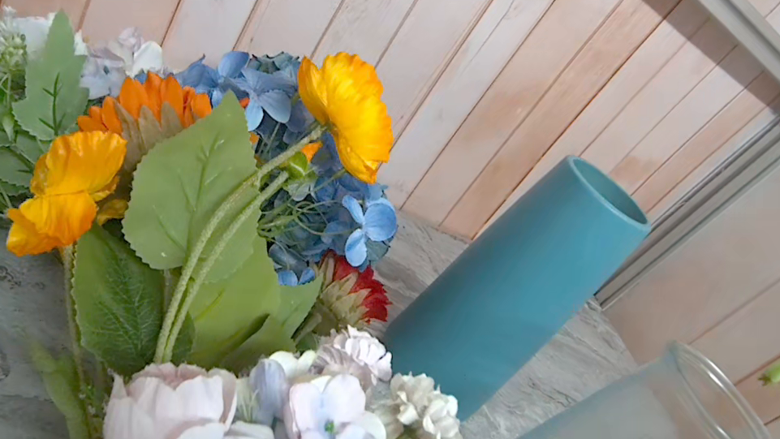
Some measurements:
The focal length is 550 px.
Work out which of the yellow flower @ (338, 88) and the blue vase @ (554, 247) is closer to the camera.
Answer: the yellow flower
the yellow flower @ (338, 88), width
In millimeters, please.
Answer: 33 millimeters
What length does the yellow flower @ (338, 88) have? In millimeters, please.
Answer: 59 millimeters
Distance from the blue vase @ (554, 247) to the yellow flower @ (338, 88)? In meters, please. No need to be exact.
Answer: 0.19 meters
